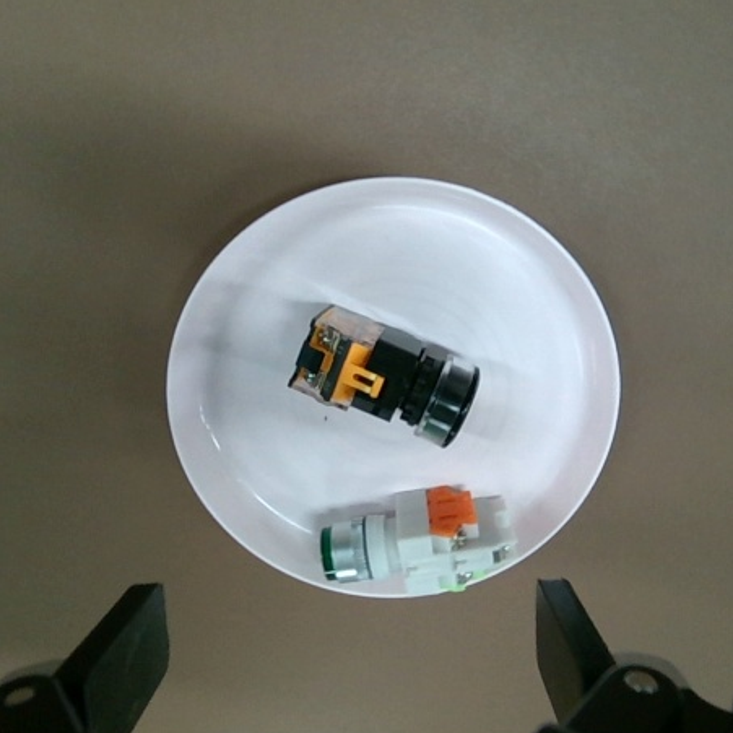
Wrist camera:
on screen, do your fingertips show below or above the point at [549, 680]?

above

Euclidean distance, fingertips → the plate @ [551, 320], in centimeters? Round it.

~15 centimeters

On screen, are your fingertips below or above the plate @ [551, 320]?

below

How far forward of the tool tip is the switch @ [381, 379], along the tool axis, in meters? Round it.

~0.07 meters

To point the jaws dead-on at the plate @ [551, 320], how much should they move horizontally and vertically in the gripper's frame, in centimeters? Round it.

right: 8 centimeters / up: 7 centimeters

